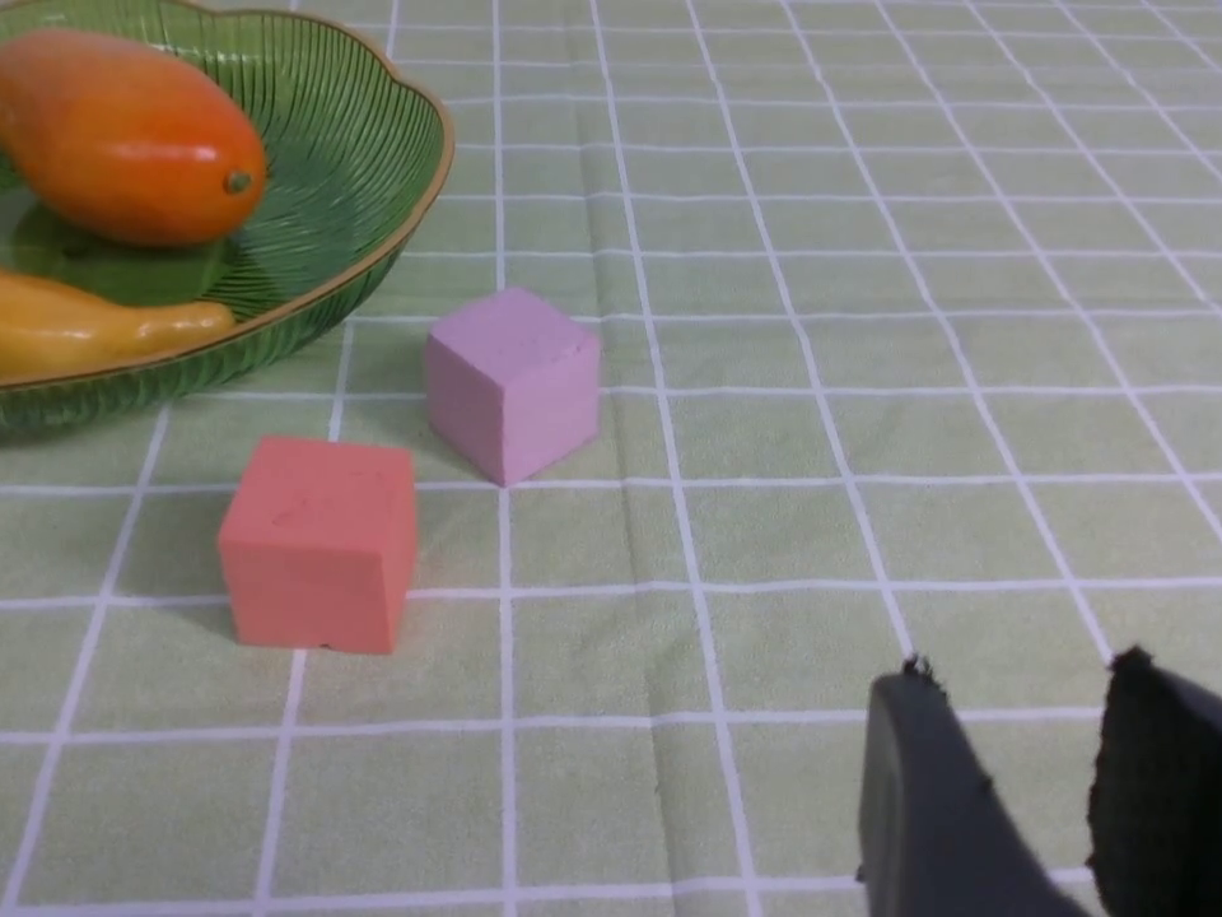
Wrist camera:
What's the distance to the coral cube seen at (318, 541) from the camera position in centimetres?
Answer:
25.3
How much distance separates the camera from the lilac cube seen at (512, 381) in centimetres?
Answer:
30.0
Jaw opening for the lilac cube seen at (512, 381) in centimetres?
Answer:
5.5
